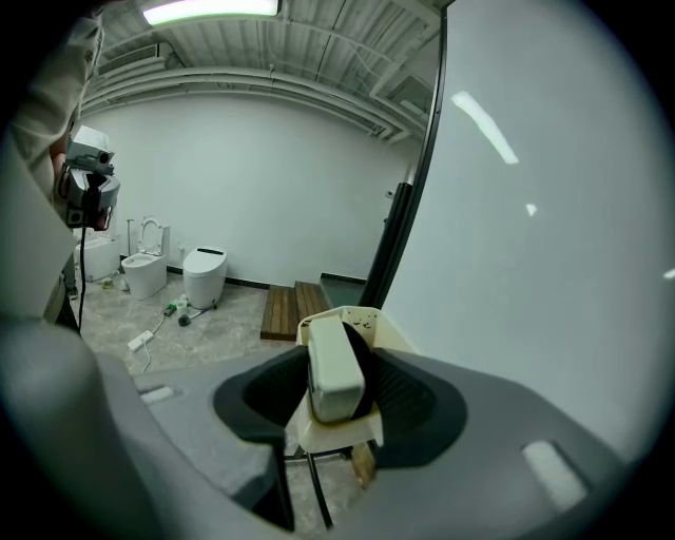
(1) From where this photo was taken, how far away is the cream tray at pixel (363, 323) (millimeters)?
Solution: Maybe 178mm.
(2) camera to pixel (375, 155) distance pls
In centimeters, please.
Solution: I'd say 199.8cm.
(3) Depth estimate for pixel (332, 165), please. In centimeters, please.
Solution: 189.3cm from the camera.
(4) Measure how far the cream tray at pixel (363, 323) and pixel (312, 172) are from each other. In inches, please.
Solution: Estimated: 85.5in.
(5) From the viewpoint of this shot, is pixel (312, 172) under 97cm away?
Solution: no
